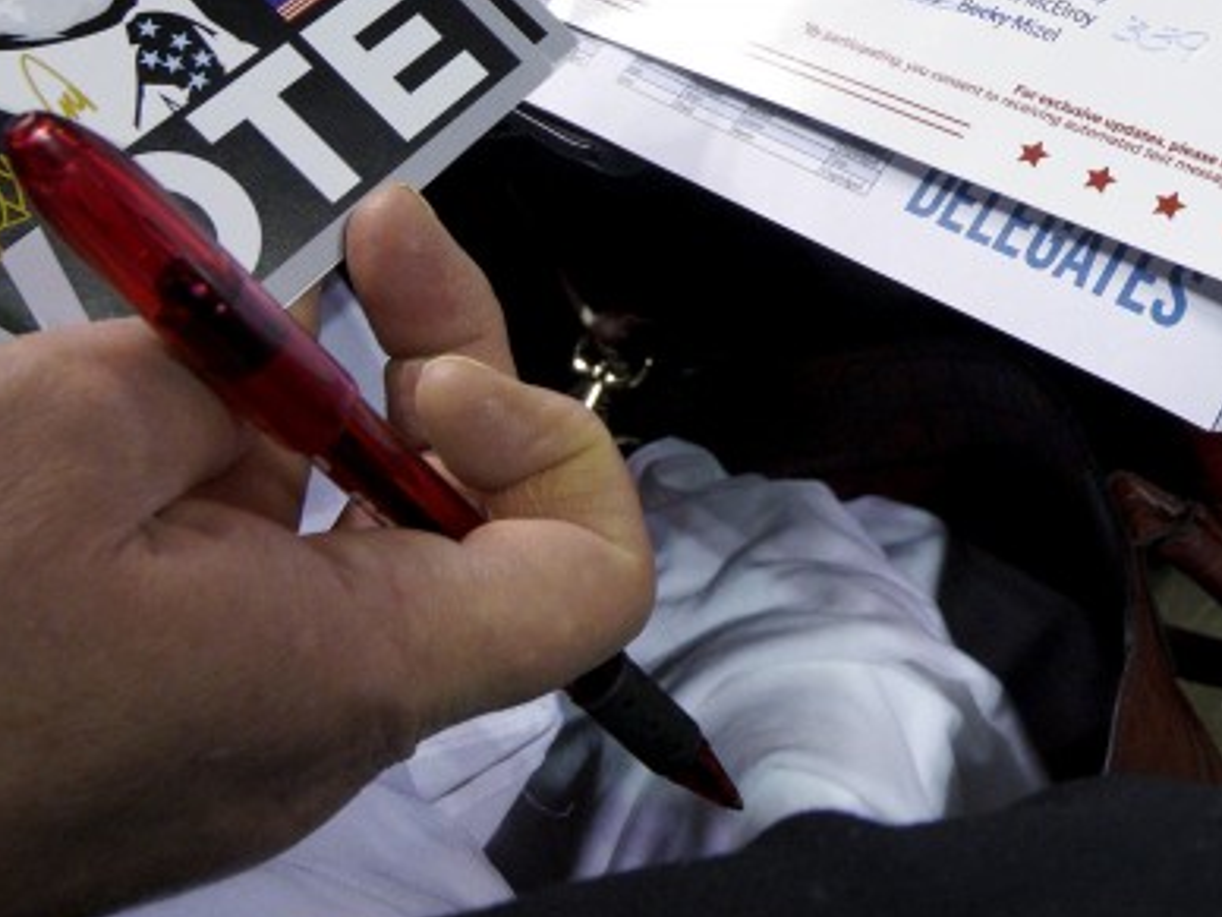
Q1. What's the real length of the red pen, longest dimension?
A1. around 12.0 cm

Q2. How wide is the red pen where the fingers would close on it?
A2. around 1.2 cm

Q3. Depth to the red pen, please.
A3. around 24.4 cm

